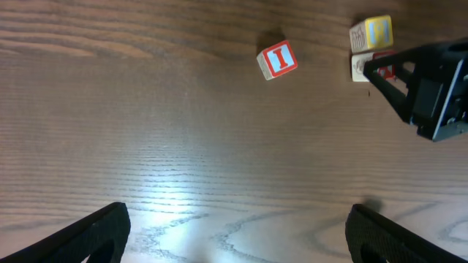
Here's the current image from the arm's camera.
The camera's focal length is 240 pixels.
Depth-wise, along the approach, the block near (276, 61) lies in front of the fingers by 18 cm.
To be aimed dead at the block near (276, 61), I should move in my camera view up.
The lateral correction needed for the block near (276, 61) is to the right.
